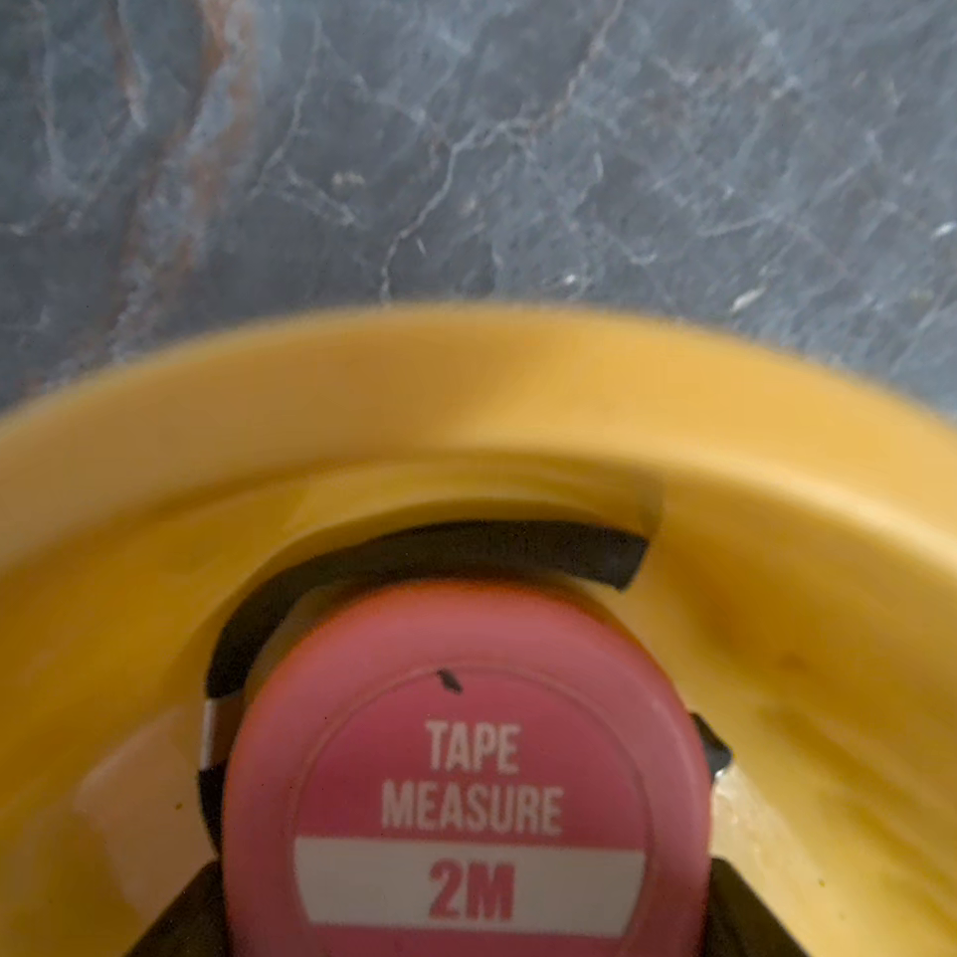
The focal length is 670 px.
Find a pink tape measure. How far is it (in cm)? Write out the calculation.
Location: (468, 779)
Edges: (223, 814), (708, 836)
Size in pixels = sqrt((708 - 223)**2 + (836 - 814)**2) = 485 px
Physical size ~ 5.3 cm
Depth = focal length * physical size / size in pixels = 670 * 5.3 / 485 = 7.3 cm
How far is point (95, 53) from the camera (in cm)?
8.6
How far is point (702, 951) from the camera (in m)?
0.075
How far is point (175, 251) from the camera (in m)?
0.090
